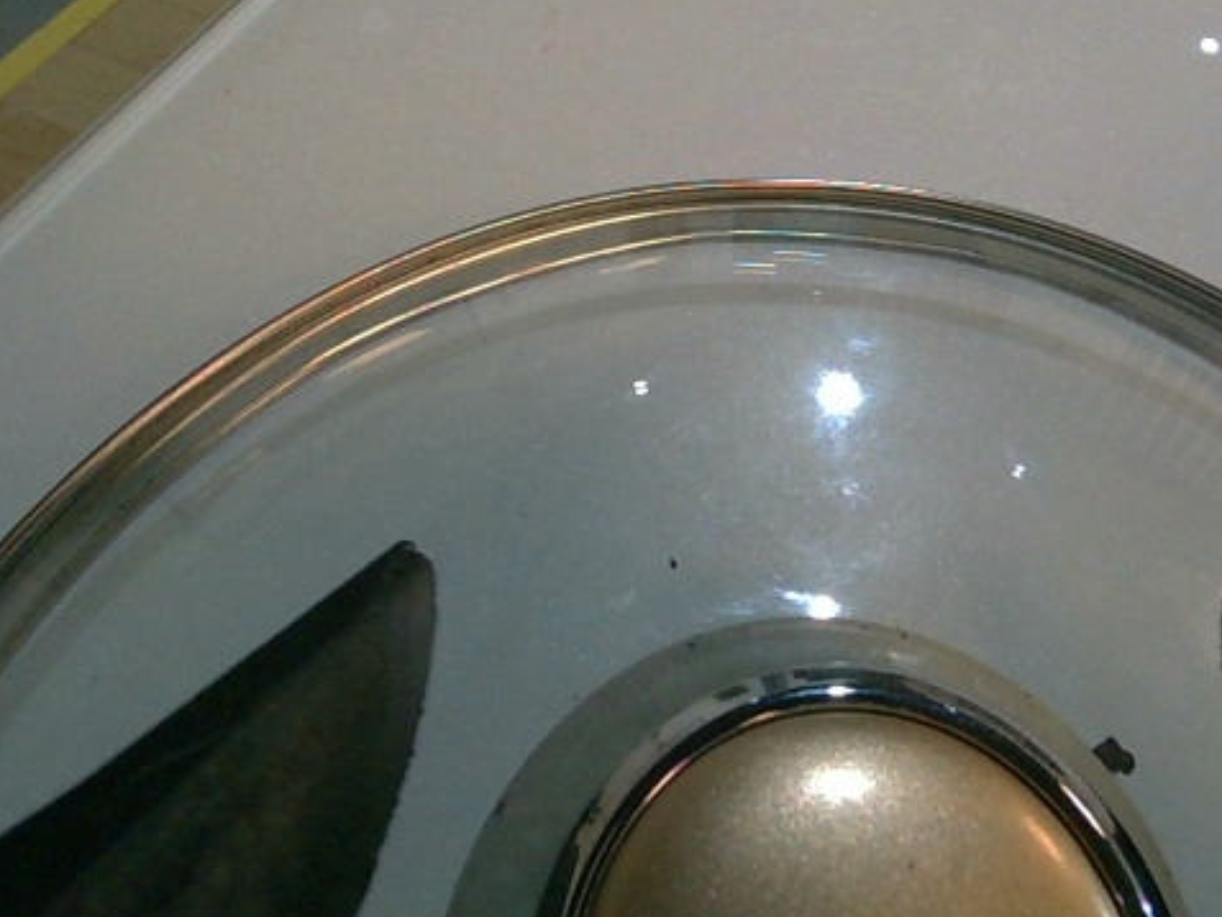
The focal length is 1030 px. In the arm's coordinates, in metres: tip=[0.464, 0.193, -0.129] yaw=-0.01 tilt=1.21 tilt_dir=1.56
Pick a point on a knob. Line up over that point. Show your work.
Knob: pixel (864, 869)
Going straight down, the gripper lands at: (785, 762)
Gap right in the image: about 0.001 m
Gap up in the image: about -0.027 m
Image right, in the arm's axes = (cos(yaw), sin(yaw)) = (cos(-0.01), sin(-0.01)) = (1.000, -0.010)
Image up, in the arm's axes = (-sin(yaw), cos(yaw)) = (0.010, 1.000)
Move = gap right * image right + gap up * image up = 0.001 * (1.000, -0.010) + (-0.027) * (0.010, 1.000) = (0.001, -0.027) m
New position = tip + move = (0.464, 0.193) + (0.001, -0.027) = (0.465, 0.166) m
Distance to move = sqrt(0.001^2 + (-0.027)^2) = 0.027 m
Already lined up (within 0.02 m)? 0.027 >= 0.02, so no
